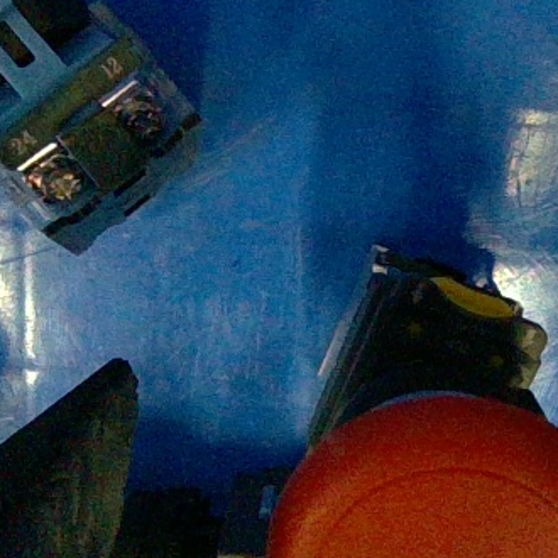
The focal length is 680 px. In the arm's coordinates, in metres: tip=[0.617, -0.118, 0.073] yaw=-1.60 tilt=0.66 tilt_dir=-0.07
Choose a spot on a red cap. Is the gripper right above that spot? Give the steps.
Red cap: pixel (450, 518)
Where the gripper would land: (404, 374)
Offset right in the image ≈ -0.001 m
Offset up in the image ≈ -0.011 m
Image right, in the arm's axes = (cos(yaw), sin(yaw)) = (cos(-1.60), sin(-1.60)) = (-0.029, -1.000)
Image up, in the arm's axes = (-sin(yaw), cos(yaw)) = (1.000, -0.029)
Move = offset right × image right + offset up × image up = -0.001 × (-0.029, -1.000) + (-0.011) × (1.000, -0.029) = (-0.011, 0.001) m
Target = tip + move = (0.617, -0.118) + (-0.011, 0.001) = (0.606, -0.117) m
Distance to move = √((-0.011)² + 0.001²) = 0.011 m
Lined up (within 0.02 m)? 0.011 < 0.02, so yes
